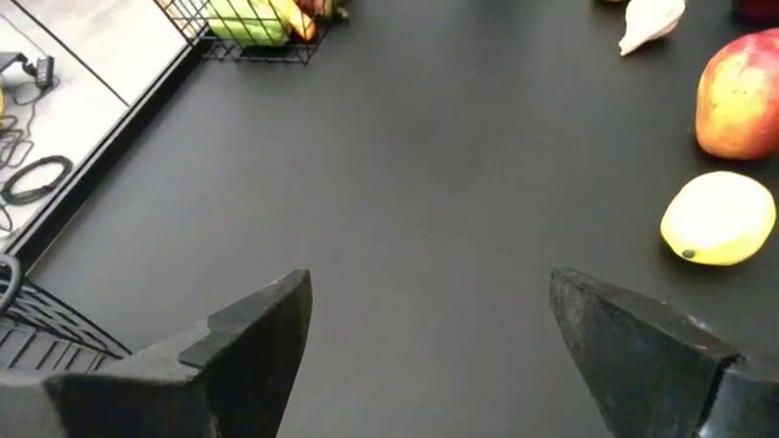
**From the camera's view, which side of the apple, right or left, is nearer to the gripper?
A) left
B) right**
A

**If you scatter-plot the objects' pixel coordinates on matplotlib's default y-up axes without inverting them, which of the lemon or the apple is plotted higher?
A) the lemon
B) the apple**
A

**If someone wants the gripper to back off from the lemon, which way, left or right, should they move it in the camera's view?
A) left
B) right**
A

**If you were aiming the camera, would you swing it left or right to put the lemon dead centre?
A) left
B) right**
B

